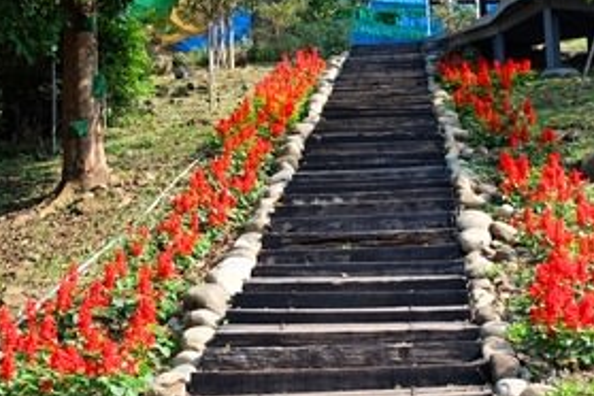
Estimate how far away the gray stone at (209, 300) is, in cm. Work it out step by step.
Edges: (185, 299), (229, 299)
Physical size ≈ 29.9 cm
Size in the image = 229 - 185 = 44 px
Focal length ≈ 1150 px
Depth = focal length × physical size / size in the image = 1150 × 29.9 / 44 = 781.5 cm
